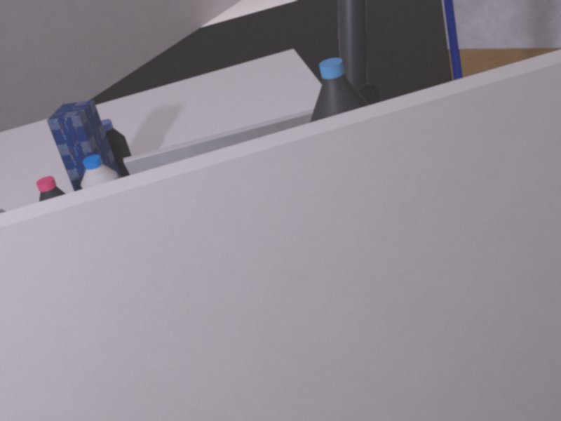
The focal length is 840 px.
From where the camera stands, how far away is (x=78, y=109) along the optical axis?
4.822ft

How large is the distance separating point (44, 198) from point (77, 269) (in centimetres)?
89.0

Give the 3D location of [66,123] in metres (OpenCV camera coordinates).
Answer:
(-0.370, -0.150, 1.452)

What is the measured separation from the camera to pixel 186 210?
0.531 metres

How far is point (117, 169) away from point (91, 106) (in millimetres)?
135

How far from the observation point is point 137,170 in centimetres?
131.1

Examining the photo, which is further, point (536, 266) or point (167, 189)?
point (536, 266)

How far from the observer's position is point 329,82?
1071mm

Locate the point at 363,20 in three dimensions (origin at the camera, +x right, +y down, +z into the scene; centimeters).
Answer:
(12.9, -29.4, 130.1)

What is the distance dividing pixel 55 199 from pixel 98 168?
932 millimetres

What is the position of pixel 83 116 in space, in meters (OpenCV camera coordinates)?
(-0.341, -0.162, 1.453)

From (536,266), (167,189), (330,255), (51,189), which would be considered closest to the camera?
(167,189)

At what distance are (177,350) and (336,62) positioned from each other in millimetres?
585

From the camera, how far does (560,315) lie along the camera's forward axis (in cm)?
63.4

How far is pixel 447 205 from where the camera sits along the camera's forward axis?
56.9cm

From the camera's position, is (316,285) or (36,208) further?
(316,285)

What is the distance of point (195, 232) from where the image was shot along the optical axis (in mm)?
539

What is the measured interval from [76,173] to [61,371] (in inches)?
38.56

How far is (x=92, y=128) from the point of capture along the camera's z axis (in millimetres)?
1481

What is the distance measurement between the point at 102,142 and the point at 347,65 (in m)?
0.478

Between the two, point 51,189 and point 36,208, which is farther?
point 51,189

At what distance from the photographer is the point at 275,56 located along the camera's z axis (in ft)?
6.889

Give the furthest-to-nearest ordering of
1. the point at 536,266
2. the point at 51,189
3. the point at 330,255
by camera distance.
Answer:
the point at 51,189
the point at 536,266
the point at 330,255
